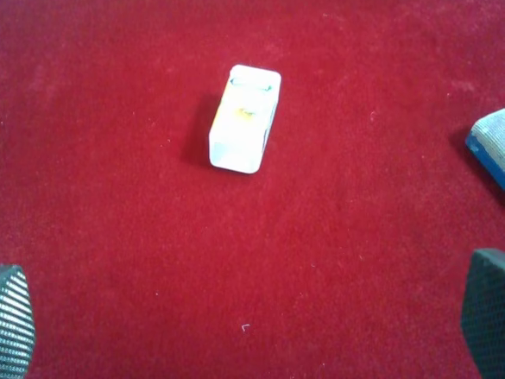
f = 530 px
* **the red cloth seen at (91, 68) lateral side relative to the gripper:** left
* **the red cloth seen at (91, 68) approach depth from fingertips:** 38.9 cm
